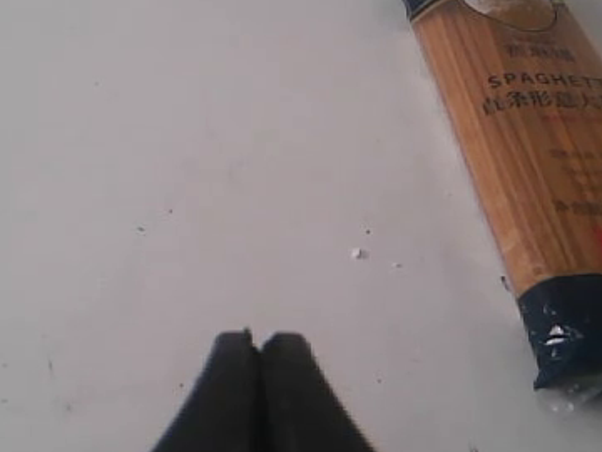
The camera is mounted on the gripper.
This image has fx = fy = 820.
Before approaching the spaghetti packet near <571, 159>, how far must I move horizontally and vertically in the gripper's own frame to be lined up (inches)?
right: 5.4 and down: 1.9
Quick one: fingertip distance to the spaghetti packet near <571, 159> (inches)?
10.9
